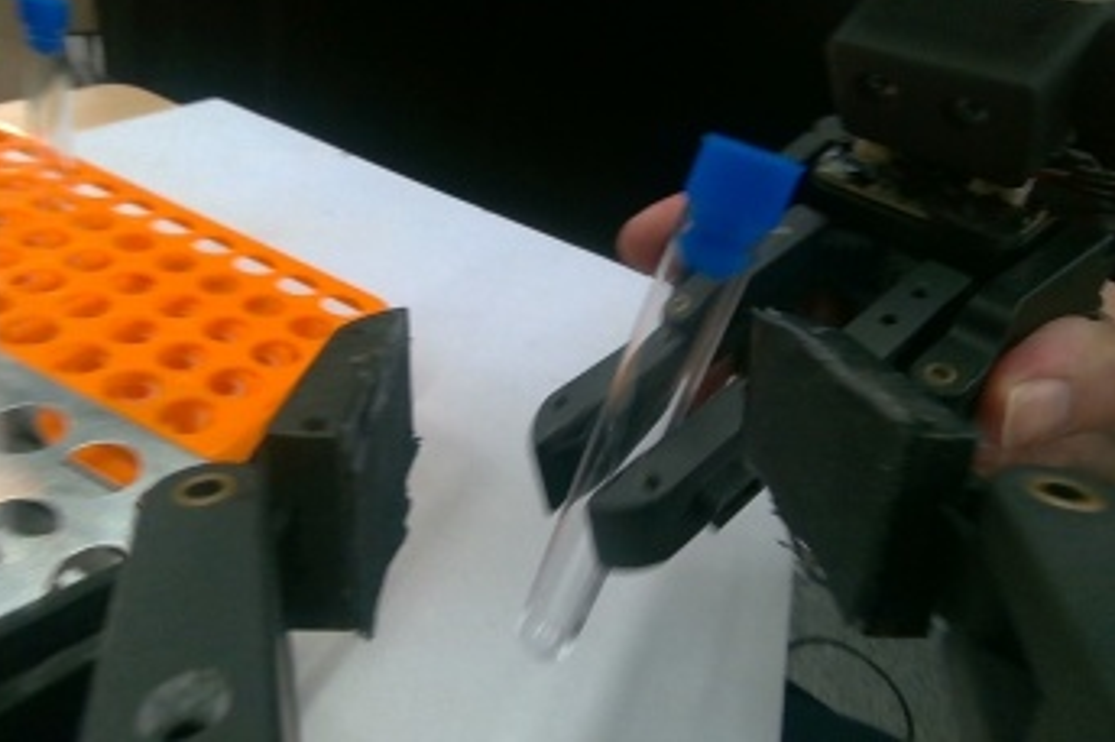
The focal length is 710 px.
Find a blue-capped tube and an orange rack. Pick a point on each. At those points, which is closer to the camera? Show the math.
Blue-capped tube: pixel (740, 186), depth ≈ 10.4 cm
Orange rack: pixel (166, 315), depth ≈ 27.3 cm
Comparison: 10.4 < 27.3
Answer: blue-capped tube
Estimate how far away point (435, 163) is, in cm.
121.9
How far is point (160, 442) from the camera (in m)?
0.183
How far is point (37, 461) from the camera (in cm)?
16.8
